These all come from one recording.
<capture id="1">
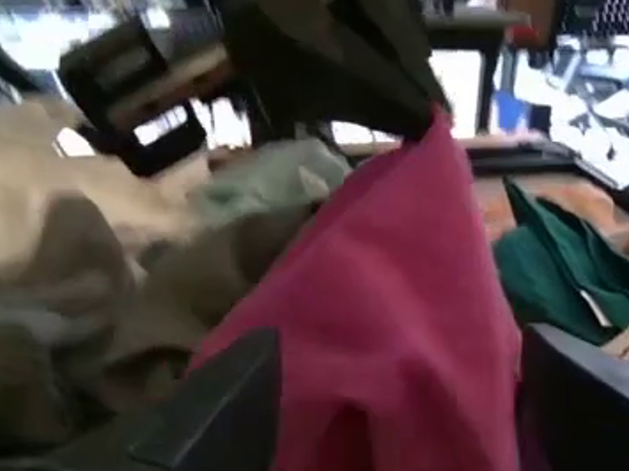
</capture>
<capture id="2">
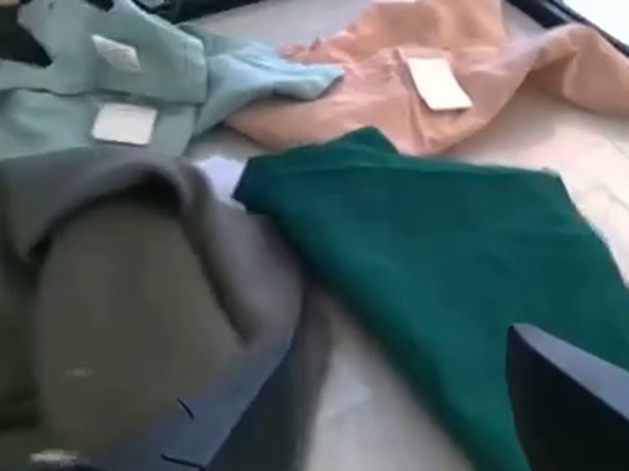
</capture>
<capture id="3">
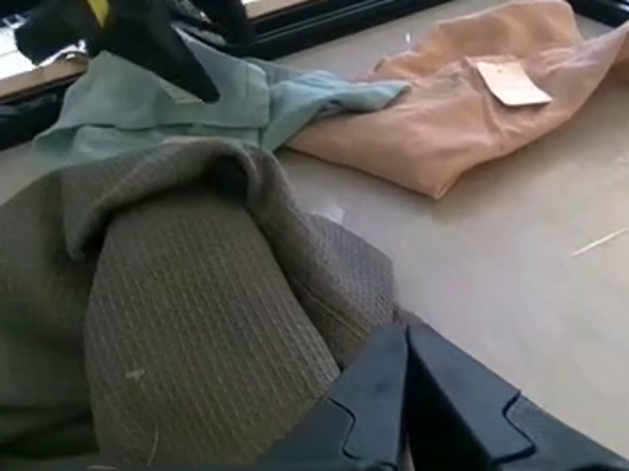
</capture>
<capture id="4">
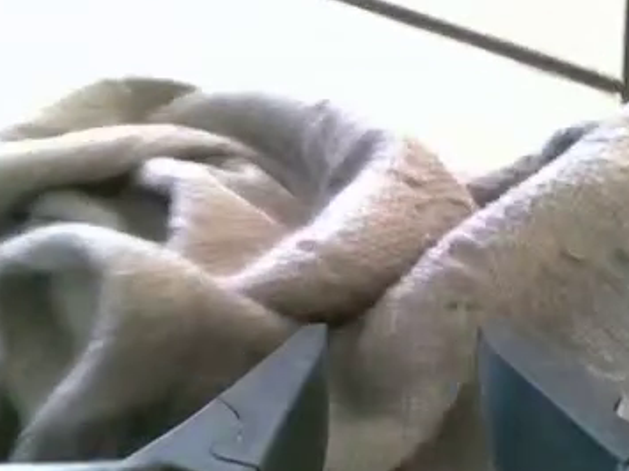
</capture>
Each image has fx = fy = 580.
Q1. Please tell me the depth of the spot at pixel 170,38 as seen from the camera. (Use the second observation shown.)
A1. 16.2 in.

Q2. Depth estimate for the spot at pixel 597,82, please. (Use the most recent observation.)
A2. 68.6 in.

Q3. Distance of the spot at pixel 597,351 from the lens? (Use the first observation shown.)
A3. 3.5 in.

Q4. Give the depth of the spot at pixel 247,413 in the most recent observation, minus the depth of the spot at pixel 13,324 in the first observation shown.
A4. -7.7 in.

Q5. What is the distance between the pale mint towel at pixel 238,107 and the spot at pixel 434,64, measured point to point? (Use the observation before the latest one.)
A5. 5.8 in.

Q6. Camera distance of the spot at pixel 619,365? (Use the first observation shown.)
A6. 3.3 in.

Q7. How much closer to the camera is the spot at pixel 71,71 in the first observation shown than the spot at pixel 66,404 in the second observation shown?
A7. 1.7 in.

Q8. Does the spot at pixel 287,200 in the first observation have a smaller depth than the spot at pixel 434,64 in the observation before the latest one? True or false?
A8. False.

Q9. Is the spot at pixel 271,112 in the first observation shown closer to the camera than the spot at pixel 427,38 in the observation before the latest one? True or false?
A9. True.

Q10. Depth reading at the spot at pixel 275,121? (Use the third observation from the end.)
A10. 15.4 in.

